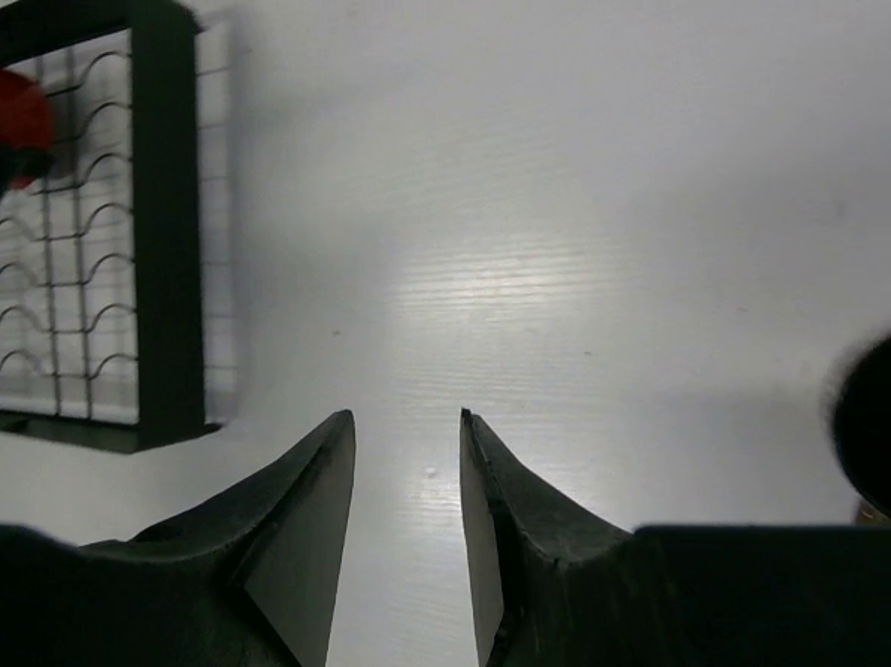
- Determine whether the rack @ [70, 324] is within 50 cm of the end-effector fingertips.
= Yes.
